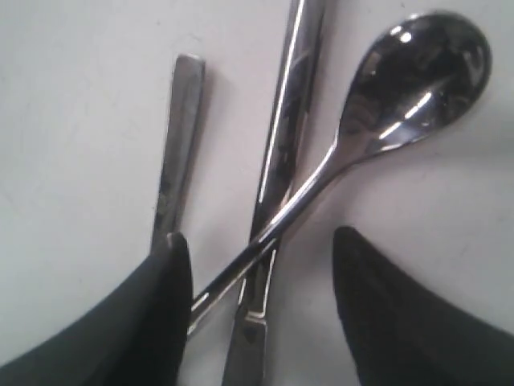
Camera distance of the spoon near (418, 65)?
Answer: 111 mm
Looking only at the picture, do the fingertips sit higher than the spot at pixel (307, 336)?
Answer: yes
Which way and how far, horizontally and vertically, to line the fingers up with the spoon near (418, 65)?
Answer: right: 46 mm; up: 62 mm
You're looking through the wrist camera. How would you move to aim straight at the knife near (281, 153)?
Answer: right: 9 mm; up: 35 mm
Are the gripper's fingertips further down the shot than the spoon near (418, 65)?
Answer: yes
